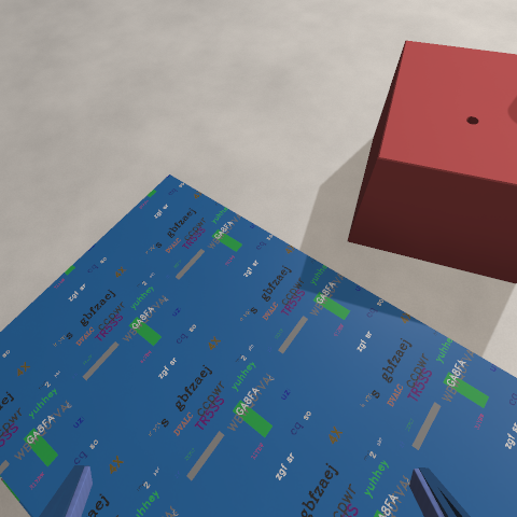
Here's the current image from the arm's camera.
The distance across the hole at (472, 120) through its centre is 5 mm.
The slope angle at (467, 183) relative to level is 90 deg.
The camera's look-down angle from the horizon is 60 deg.
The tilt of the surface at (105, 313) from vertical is 90 deg.
